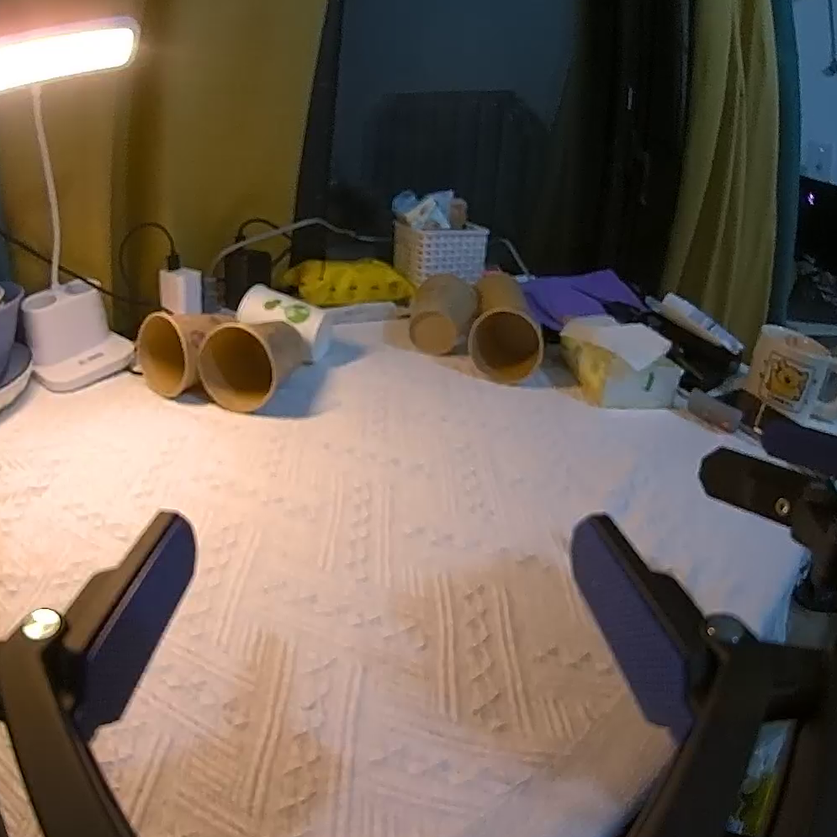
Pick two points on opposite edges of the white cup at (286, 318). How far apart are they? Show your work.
Physical span ≈ 9.9 cm
Opposite edges: (244, 293), (330, 344)
Span in the image = sqrt((330 - 244)^2 + (344 - 293)^2) = 100 px
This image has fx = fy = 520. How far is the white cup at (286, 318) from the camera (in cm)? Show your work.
Distance from the camera = focal length * physical span / span in the image = 520 * 9.9 / 100 = 51.5 cm
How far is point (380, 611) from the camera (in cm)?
24.0
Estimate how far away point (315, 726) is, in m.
0.177
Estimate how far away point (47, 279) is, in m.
0.436
